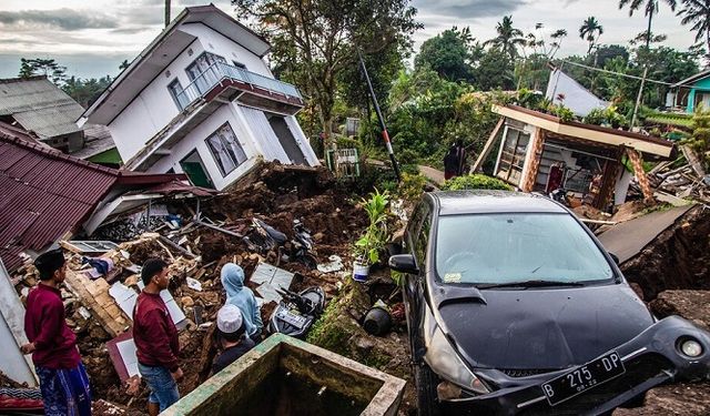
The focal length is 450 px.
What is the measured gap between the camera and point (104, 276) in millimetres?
7023

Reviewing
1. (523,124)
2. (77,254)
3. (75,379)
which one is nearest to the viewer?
(75,379)

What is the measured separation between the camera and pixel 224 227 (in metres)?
10.3

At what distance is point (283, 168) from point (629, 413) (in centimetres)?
1389

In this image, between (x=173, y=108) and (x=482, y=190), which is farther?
(x=173, y=108)

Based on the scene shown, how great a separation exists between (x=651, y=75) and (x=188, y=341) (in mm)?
47884

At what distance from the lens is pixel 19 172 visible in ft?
29.8

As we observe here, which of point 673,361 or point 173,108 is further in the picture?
point 173,108

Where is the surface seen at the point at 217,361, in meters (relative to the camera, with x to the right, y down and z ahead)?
(-1.15, 1.29, 3.82)

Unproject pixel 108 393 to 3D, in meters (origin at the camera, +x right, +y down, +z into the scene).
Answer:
(-3.01, 2.26, 5.53)

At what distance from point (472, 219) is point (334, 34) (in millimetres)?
17092

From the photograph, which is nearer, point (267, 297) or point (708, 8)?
point (267, 297)

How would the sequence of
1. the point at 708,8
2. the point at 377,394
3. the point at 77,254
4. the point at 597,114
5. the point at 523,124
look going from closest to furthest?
the point at 377,394 < the point at 77,254 < the point at 597,114 < the point at 523,124 < the point at 708,8

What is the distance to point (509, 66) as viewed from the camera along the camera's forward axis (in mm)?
49062

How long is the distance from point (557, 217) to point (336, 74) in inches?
786

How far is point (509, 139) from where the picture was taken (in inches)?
678

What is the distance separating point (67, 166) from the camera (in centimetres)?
959

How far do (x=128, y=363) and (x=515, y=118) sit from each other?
46.1 ft

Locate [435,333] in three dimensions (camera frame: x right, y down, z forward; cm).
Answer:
(61, 95, 344)

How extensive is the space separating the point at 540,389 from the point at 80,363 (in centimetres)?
377

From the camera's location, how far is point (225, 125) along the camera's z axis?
647 inches

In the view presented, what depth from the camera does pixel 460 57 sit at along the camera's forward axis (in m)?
46.5

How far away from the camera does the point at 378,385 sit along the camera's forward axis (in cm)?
272
